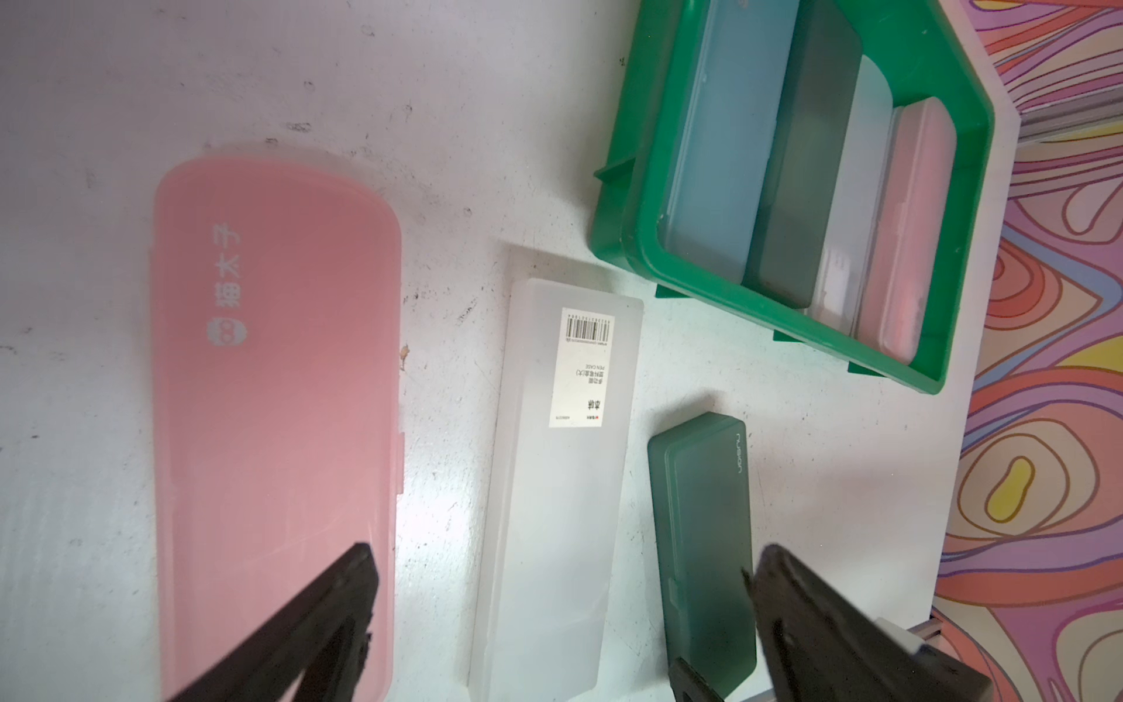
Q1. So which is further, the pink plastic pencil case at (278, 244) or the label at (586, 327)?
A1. The label.

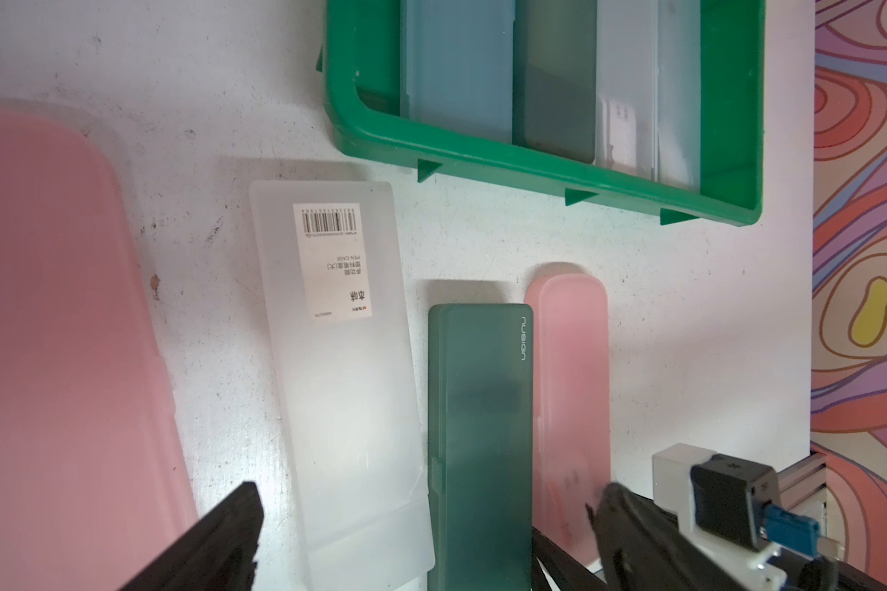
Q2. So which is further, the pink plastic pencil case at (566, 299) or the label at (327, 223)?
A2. The pink plastic pencil case.

